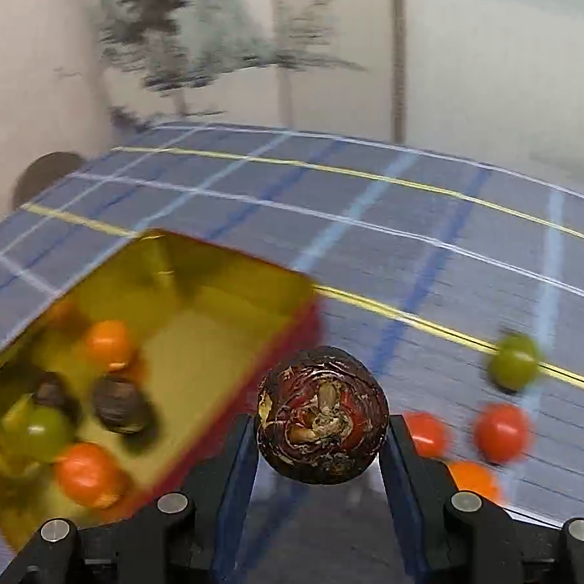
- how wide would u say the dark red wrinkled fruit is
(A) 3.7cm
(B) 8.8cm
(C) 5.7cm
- A
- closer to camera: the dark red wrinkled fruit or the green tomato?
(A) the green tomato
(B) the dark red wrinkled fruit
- B
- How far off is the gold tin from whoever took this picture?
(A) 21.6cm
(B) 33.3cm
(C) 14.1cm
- B
